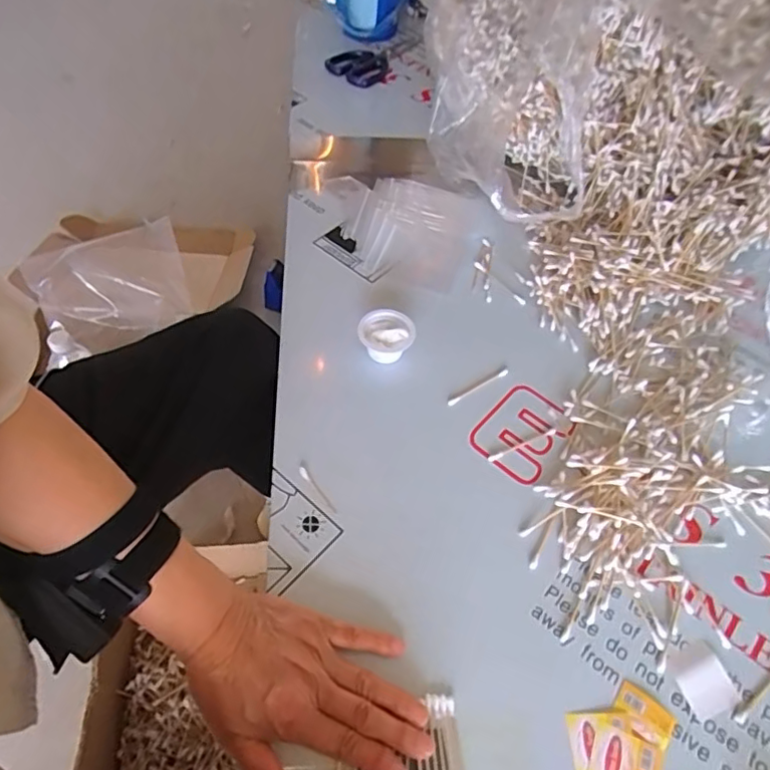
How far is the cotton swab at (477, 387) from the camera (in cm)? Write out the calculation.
Endpoints: (446, 403), (507, 368)
True size ≈ 6.8 cm
Size in the image = sqrt((507 - 446)^2 + (403 - 368)^2) = 70 px
Focal length ≈ 570 px
Depth = focal length * true size / size in the image = 570 * 6.8 / 70 = 55.4 cm
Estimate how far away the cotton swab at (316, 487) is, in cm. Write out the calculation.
Endpoints: (299, 463), (332, 514)
True size ≈ 5.2 cm
Size in the image = sqrt((332 - 299)^2 + (514 - 463)^2) = 61 px
Depth = focal length * true size / size in the image = 570 * 5.2 / 61 = 48.6 cm
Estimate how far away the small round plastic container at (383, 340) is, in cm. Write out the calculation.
Endpoints: (357, 335), (416, 335)
True size ≈ 5.8 cm
Size in the image = 416 - 357 = 59 px
Depth = focal length * true size / size in the image = 570 * 5.8 / 59 = 56.0 cm
